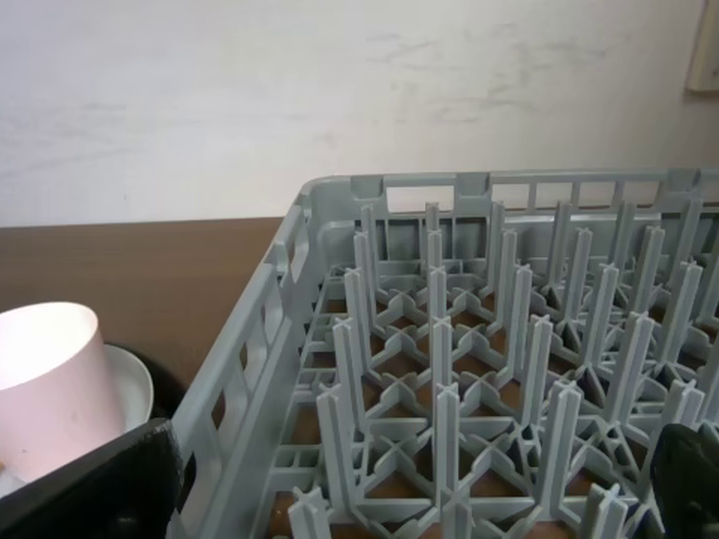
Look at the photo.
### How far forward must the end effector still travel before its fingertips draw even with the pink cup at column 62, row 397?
12.4 cm

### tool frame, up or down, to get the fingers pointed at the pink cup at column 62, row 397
down

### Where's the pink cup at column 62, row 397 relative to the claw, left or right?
left

